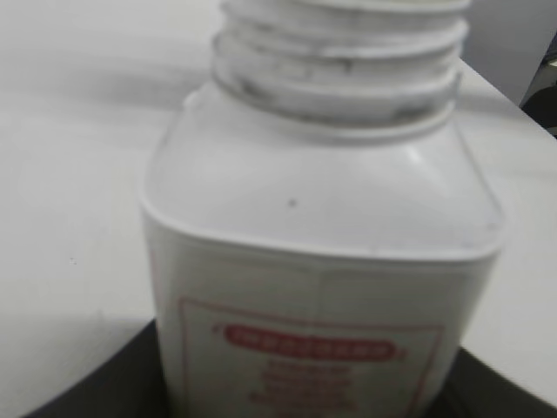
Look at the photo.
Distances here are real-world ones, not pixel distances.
Tell me the distance between pixel (58, 198) and pixel (122, 204). Round it. Use a full sentence. Answer: From pixel (58, 198) to pixel (122, 204) it is 3 cm.
Who's closer to the camera, pixel (32, 58) or pixel (122, 204)? Use a full sentence. Answer: For pixel (32, 58) versus pixel (122, 204), closer to the camera is pixel (122, 204).
Let me know the depth of pixel (58, 198). Round it. Use a full sentence. Answer: The z-distance from the camera to pixel (58, 198) is 19 cm.
Estimate the camera's range to pixel (538, 316). Round it. Use a full sentence. Answer: The z-distance from the camera to pixel (538, 316) is 19 cm.
How long would a straight line from pixel (5, 360) to pixel (538, 316) be? Round it. Use a full sentence. Answer: Pixel (5, 360) and pixel (538, 316) sit about 20 cm from each other.
